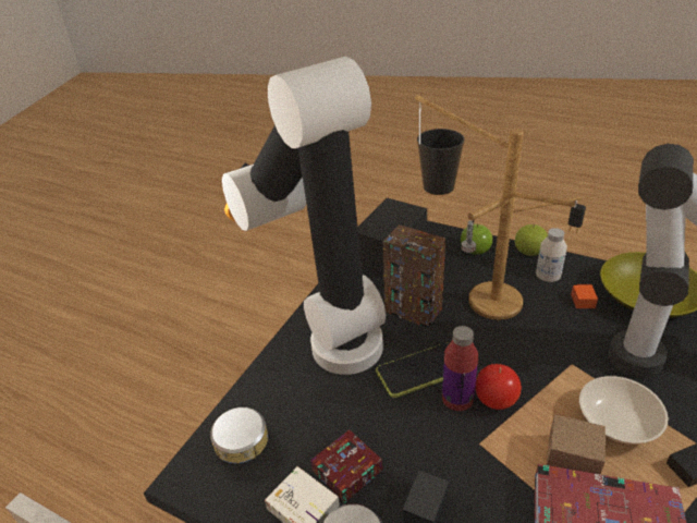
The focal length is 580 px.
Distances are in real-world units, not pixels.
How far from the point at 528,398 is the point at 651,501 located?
0.768 ft

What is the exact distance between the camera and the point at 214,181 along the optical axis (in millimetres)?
2868

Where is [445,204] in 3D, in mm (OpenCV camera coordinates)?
(432, -253, 2578)

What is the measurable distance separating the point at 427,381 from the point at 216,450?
0.360 metres

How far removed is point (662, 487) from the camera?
2.578 ft

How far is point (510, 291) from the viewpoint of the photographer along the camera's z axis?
114.8cm

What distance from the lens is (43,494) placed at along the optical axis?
1.566m

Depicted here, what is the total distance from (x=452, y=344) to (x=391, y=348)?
0.652 ft

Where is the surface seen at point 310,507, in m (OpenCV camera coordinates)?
(-0.052, 0.339, 0.804)

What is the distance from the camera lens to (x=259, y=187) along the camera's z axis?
915mm

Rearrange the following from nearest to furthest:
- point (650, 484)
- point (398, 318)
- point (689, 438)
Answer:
point (650, 484) → point (689, 438) → point (398, 318)

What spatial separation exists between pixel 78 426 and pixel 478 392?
4.343 feet

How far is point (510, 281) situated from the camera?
3.913 feet

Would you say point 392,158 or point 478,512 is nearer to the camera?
point 478,512

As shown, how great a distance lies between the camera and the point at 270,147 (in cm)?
85.4

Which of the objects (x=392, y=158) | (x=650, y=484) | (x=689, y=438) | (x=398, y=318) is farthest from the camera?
(x=392, y=158)

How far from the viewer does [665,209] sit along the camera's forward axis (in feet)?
2.613

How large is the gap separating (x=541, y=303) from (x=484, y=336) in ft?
0.495

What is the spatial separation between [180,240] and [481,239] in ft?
5.255

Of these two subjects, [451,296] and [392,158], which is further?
[392,158]

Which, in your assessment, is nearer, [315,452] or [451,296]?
[315,452]

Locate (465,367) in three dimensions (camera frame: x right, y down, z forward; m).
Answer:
(0.178, 0.161, 0.884)

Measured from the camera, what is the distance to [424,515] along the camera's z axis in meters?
0.778
